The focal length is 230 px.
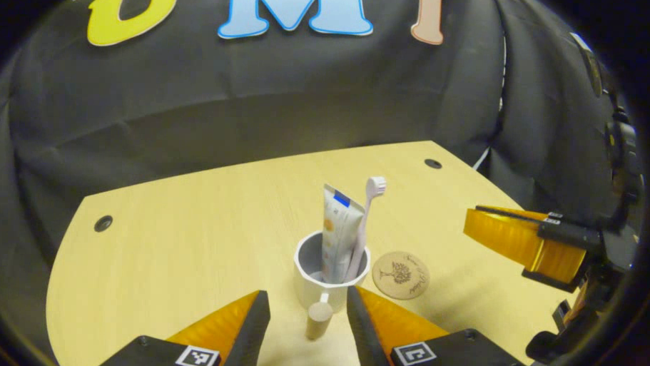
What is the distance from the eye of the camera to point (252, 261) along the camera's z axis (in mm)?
340

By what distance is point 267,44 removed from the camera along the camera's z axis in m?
0.462

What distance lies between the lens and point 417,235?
0.418 metres

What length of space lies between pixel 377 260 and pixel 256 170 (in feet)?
1.298

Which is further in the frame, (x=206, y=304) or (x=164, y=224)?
(x=164, y=224)

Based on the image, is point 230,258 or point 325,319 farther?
point 230,258

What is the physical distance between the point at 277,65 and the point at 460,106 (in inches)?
28.02

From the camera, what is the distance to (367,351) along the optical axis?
0.251 ft

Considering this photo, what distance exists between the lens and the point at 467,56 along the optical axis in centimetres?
61.8

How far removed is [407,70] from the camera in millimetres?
615

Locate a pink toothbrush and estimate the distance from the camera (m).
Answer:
(374, 185), 0.207 m

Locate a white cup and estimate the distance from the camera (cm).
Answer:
(312, 291), 22.2 cm

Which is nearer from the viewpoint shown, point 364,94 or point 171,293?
point 171,293

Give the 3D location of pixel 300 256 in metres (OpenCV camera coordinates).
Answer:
(-0.028, 0.101, 0.262)

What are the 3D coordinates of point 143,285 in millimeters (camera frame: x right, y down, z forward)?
(-297, 190, 250)

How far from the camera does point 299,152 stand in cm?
67.6

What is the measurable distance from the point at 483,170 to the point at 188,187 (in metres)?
1.165

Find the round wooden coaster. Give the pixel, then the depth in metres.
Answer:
(401, 276), 0.331 metres

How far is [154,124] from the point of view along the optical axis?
0.471m

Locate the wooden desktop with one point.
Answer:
(169, 255)

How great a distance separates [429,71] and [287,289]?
80.9 centimetres

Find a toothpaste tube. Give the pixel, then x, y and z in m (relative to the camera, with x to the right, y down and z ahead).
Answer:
(340, 234), at (0.017, 0.059, 0.225)
